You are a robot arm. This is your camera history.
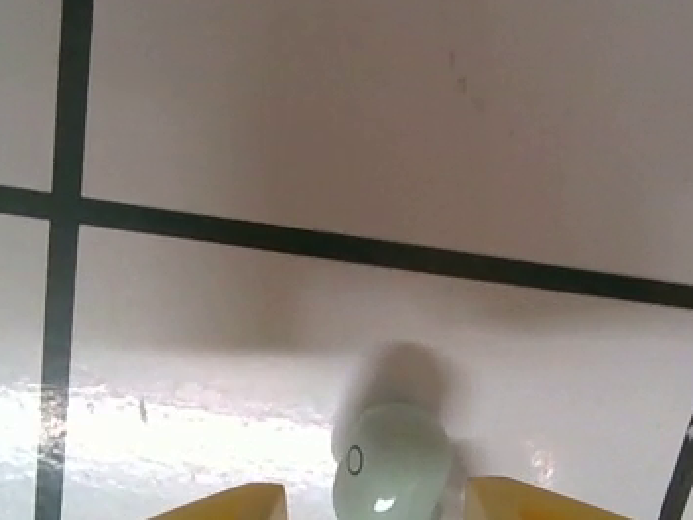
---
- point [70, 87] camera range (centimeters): 10.3
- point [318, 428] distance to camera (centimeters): 12.0
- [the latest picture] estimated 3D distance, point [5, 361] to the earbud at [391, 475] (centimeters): 5.8
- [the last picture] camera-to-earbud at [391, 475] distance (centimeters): 10.7
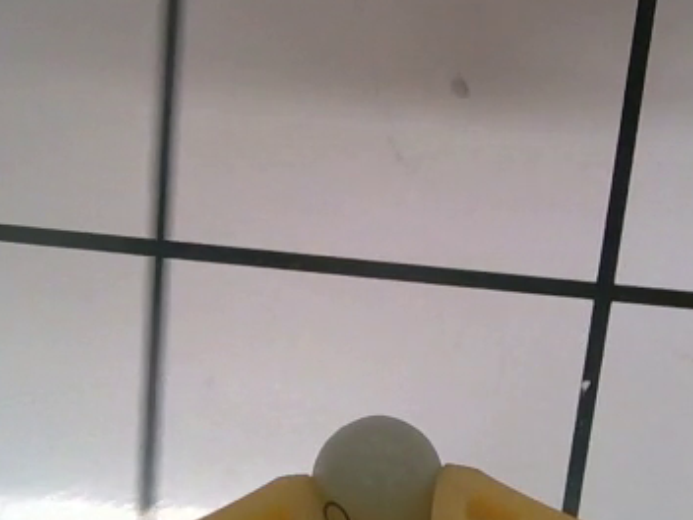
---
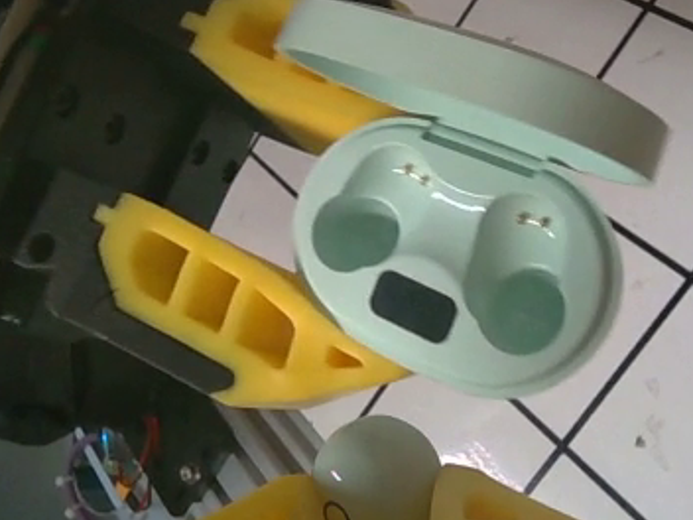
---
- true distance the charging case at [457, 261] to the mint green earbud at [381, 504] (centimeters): 5.2
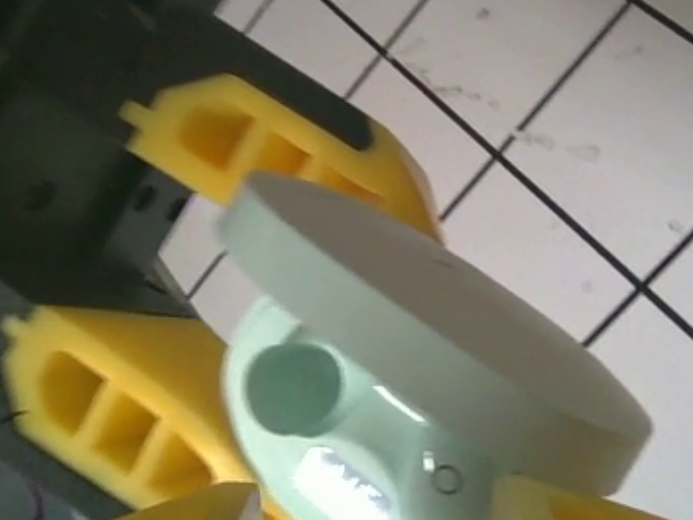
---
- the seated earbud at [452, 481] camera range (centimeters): 10.8
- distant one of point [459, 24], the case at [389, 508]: point [459, 24]
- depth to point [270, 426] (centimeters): 12.4
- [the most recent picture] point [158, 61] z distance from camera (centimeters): 12.3
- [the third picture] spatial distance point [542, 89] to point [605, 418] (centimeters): 29.7
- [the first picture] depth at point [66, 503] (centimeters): 12.3
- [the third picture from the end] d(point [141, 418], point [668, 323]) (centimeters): 12.2
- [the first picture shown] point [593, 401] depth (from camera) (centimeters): 12.1
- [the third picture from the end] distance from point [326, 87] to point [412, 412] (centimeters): 7.6
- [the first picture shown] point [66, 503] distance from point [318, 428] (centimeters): 4.1
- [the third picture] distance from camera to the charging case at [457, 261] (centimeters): 12.7
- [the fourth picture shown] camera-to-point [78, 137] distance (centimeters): 14.4
